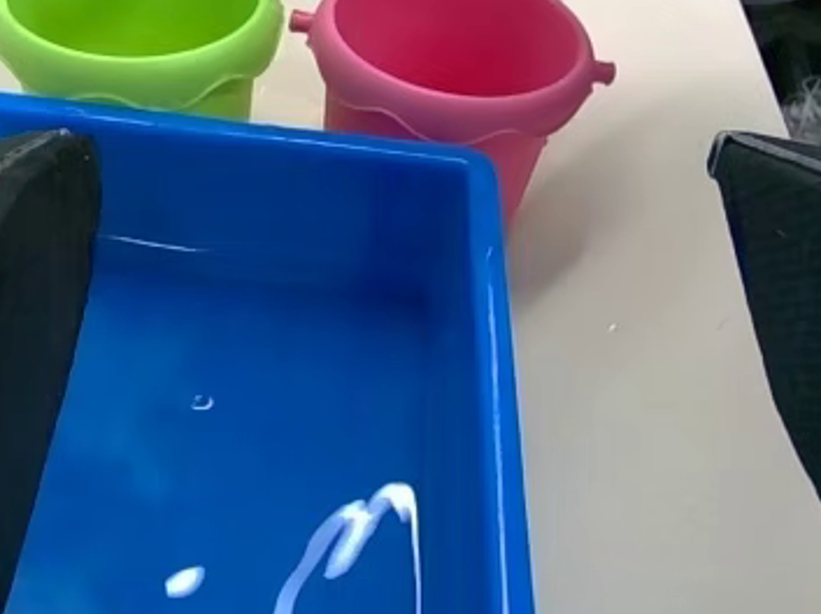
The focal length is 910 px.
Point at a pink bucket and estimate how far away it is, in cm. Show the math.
Location: (445, 52)
Opposite edges: (324, 0), (561, 124)
Apparent span = sqrt((561 - 324)**2 + (124 - 0)**2) = 267 px
True span ~ 10.3 cm
Distance = focal length * true span / apparent span = 910 * 10.3 / 267 = 35.1 cm
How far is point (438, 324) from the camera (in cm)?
30.5
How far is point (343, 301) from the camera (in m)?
0.338
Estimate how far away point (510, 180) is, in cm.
34.6
